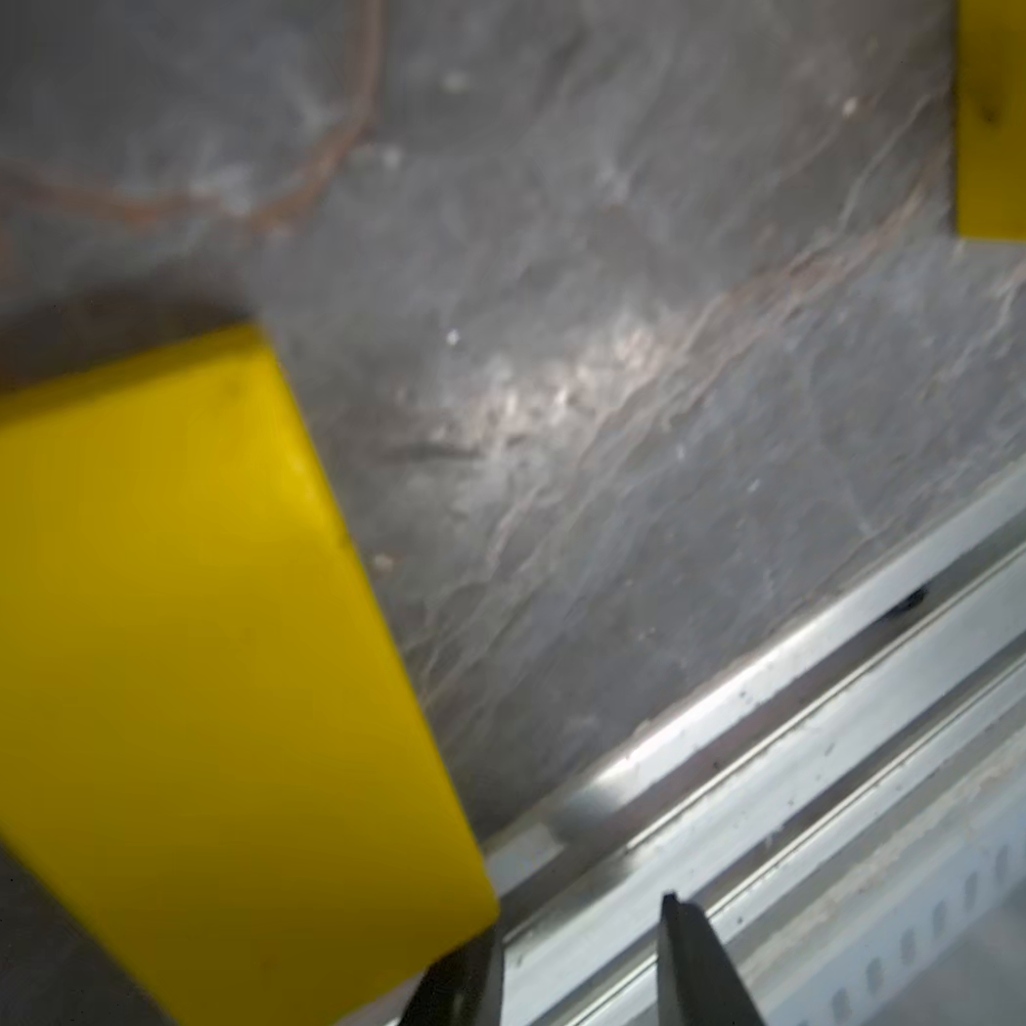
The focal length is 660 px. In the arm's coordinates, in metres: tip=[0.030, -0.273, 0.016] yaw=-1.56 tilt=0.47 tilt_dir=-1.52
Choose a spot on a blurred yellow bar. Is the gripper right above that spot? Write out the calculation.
Blurred yellow bar: at (111, 671)
Spot straight below the gripper: (552, 905)
Offset right in the picture: about -0.039 m
Offset up in the picture: about 0.061 m
Picture right, in the arm's axes = (cos(yaw), sin(yaw)) = (cos(-1.56), sin(-1.56)) = (0.011, -1.000)
Picture up, in the arm's axes = (-sin(yaw), cos(yaw)) = (1.000, 0.011)
Move = offset right * picture right + offset up * picture up = -0.039 * (0.011, -1.000) + 0.061 * (1.000, 0.011) = (0.061, 0.040) m
Target = tip + move = (0.030, -0.273) + (0.061, 0.040) = (0.091, -0.233) m
Distance to move = sqrt(0.061^2 + 0.040^2) = 0.073 m
Lined up (within 0.02 m)? 0.073 >= 0.02, so no
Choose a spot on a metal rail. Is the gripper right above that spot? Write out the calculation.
Metal rail: at (945, 659)
Spot straight below the gripper: (552, 905)
Offset right in the picture: about 0.082 m
Offset up in the picture: about 0.018 m
Picture right, in the arm's axes = (cos(yaw), sin(yaw)) = (cos(-1.56), sin(-1.56)) = (0.011, -1.000)
Picture up, in the arm's axes = (-sin(yaw), cos(yaw)) = (1.000, 0.011)
Move = offset right * picture right + offset up * picture up = 0.082 * (0.011, -1.000) + 0.018 * (1.000, 0.011) = (0.019, -0.082) m
Target = tip + move = (0.030, -0.273) + (0.019, -0.082) = (0.049, -0.355) m
Distance to move = sqrt(0.019^2 + (-0.082)^2) = 0.084 m
Lined up (within 0.02 m)? 0.084 >= 0.02, so no
